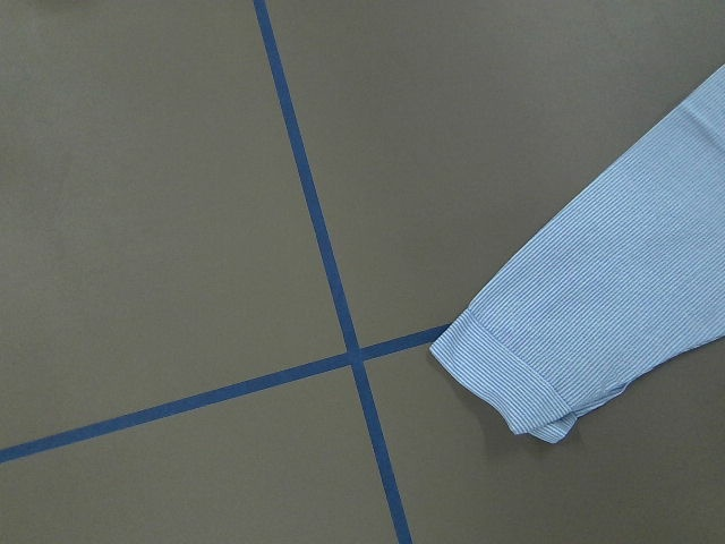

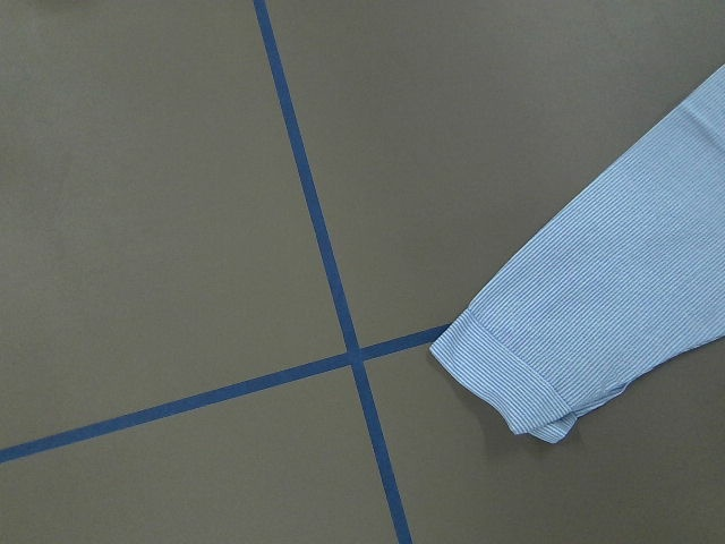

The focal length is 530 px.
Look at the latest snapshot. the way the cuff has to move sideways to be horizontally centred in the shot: left.
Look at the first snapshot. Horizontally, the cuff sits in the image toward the right.
